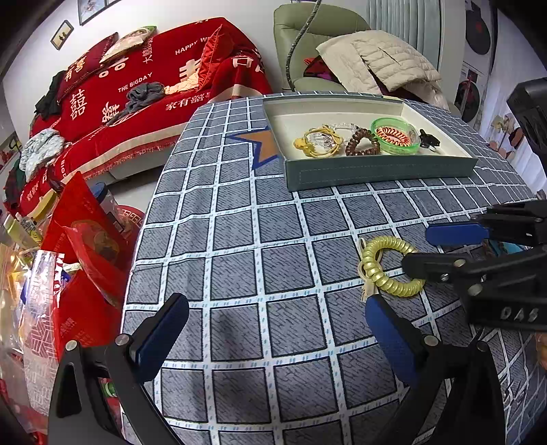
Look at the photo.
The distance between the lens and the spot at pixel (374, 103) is 31 cm.
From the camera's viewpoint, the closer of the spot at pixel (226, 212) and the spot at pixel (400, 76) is the spot at pixel (226, 212).
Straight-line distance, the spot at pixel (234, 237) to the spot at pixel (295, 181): 7 cm.
